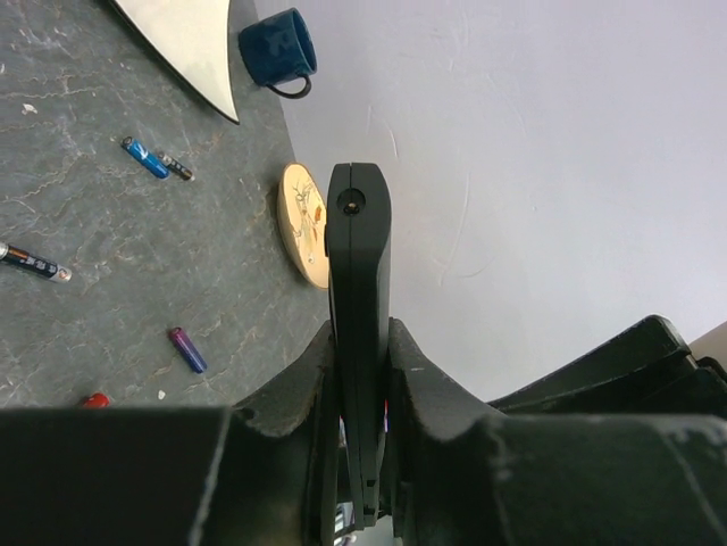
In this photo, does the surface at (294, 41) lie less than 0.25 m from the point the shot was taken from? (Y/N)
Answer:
N.
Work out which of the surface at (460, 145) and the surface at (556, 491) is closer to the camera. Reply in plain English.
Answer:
Looks like the surface at (556, 491).
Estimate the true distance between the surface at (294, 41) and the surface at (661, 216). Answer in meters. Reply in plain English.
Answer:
Looks like 0.623 m.
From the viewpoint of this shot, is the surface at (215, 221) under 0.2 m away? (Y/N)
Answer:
N.
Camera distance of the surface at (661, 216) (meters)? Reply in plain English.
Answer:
Estimated at 0.709 m.
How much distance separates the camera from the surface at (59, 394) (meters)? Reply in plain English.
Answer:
Somewhere near 0.245 m.
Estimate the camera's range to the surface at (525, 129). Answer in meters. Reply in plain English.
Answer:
Close to 0.724 m.
